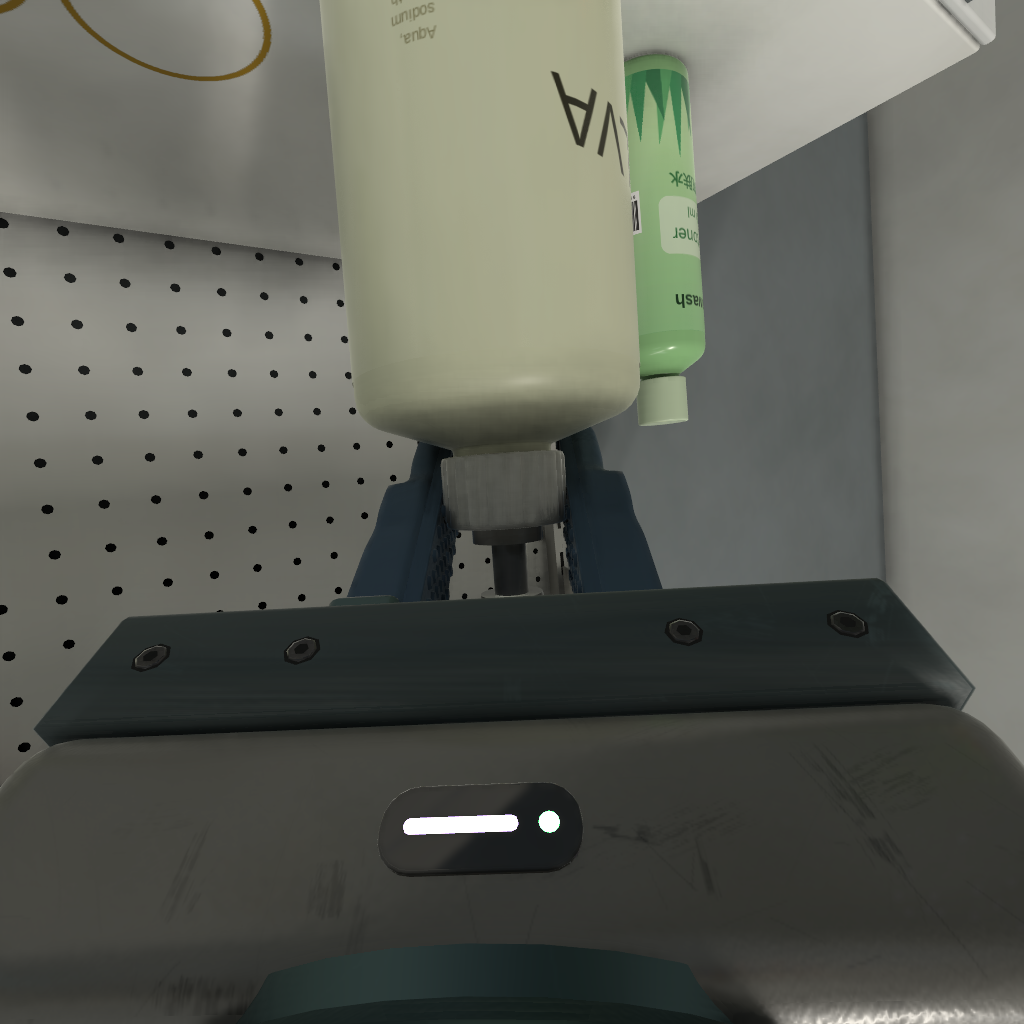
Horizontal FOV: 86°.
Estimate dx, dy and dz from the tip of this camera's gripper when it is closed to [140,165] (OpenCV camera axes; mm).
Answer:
(-201, -172, 134)

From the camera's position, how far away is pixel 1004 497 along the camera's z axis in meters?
0.974

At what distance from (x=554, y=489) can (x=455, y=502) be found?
0.073 ft

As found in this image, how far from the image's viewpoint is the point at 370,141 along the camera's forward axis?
10.1cm

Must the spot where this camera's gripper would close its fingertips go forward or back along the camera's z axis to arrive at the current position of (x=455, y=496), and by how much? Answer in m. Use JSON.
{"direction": "back", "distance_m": 0.041}

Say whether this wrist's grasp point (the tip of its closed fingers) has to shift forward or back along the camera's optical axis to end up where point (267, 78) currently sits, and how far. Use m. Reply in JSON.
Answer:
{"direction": "forward", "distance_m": 0.080}

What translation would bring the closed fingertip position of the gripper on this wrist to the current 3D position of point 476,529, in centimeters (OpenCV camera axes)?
(-0.7, 2.0, -4.4)

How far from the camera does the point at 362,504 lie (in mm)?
474

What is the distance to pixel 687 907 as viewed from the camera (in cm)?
4.5

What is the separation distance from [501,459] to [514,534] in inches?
0.71

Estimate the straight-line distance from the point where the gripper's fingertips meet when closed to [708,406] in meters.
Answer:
0.721

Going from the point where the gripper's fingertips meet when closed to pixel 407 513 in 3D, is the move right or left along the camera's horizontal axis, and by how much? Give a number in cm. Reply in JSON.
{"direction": "left", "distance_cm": 2.2}

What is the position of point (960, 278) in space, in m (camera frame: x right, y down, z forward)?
(0.813, -0.423, 0.988)

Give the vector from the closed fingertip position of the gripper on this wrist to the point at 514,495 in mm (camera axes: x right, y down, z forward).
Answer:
(2, 13, -46)

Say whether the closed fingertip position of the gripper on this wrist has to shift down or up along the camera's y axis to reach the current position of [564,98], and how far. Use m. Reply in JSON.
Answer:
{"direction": "up", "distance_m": 0.058}

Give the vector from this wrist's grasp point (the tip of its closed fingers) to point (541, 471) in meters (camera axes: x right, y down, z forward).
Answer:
(0.008, 0.008, -0.044)

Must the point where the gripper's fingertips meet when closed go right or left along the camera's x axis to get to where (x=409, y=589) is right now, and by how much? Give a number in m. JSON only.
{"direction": "left", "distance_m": 0.018}

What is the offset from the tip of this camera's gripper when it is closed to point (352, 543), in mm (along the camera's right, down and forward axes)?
(-136, 44, 306)

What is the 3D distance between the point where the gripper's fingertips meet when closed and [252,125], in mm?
245

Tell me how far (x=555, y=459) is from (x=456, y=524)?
1.05 inches
